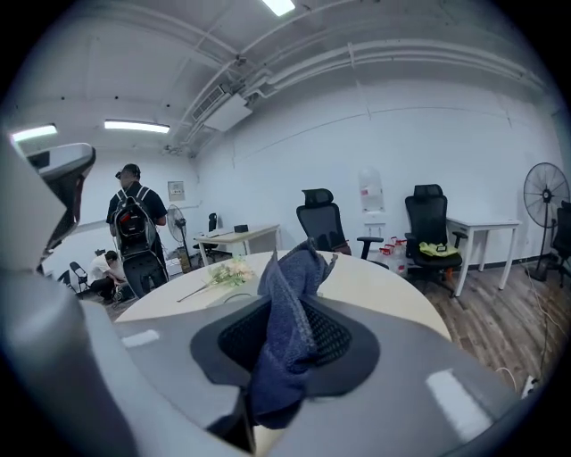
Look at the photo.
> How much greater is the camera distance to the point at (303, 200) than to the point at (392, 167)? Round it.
74 cm
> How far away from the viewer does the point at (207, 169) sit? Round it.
320 cm
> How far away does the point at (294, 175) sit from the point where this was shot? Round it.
205 cm
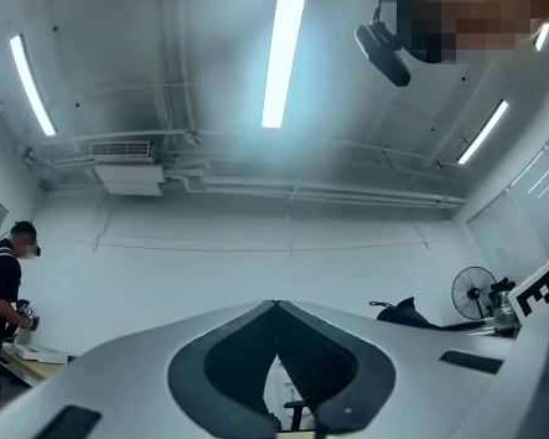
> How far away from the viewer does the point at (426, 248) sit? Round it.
270 cm
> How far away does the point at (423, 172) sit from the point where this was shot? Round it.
305 cm
